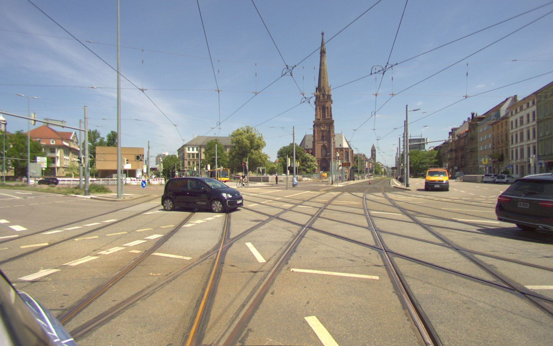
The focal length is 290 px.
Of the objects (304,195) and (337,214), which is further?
(304,195)

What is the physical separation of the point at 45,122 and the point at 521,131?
268 feet

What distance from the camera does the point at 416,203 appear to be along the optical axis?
46.7 ft

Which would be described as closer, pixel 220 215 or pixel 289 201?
pixel 220 215

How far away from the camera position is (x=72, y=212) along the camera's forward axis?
12.4m

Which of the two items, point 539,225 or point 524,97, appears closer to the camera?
point 539,225

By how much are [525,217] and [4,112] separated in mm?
27703

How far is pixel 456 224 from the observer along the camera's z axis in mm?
7927

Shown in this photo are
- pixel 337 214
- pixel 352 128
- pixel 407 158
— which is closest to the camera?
pixel 337 214

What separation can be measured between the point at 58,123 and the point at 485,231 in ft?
88.9

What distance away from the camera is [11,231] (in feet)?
26.0

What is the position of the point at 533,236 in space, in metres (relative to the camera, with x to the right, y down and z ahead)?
(5.79, 1.39, 6.37)

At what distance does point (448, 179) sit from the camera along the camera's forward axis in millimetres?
25290

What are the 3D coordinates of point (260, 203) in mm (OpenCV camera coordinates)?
(-586, 1577, 14737)

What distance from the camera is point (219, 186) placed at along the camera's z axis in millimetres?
12835

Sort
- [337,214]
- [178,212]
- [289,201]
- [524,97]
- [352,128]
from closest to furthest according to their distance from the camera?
[337,214] → [178,212] → [289,201] → [352,128] → [524,97]

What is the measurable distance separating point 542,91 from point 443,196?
182 ft

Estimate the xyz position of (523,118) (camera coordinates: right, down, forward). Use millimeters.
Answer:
(53209, -11094, 60813)

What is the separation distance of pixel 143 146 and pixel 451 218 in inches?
2529

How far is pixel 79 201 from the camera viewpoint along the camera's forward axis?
18384 millimetres

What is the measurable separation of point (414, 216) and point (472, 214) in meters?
2.04

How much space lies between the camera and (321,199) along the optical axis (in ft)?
56.7

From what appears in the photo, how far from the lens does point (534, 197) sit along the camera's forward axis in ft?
19.7
